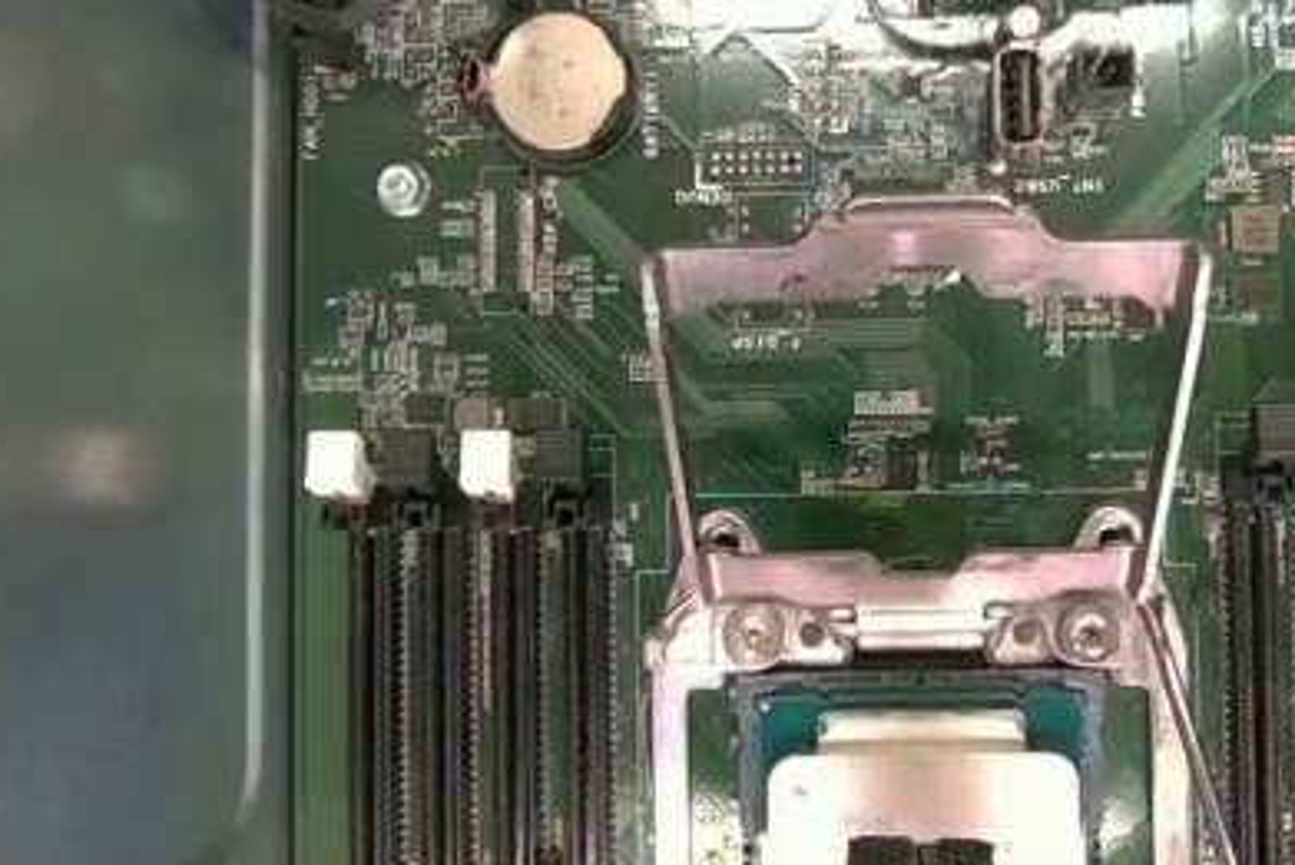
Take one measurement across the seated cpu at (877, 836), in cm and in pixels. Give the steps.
Real size ~ 4.4 cm
Opposite edges: (756, 838), (1084, 835)
Size in the image = sqrt((1084 - 756)**2 + (838 - 835)**2) = 328 px
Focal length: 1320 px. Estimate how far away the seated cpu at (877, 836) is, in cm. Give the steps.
Distance = focal length * real size / size in the image = 1320 * 4.4 / 328 = 17.7 cm
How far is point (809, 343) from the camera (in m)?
0.189
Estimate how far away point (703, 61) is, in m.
0.192
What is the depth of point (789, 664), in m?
0.183
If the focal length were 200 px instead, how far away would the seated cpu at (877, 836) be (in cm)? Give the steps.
Distance = focal length * real size / size in the image = 200 * 4.4 / 328 = 2.7 cm
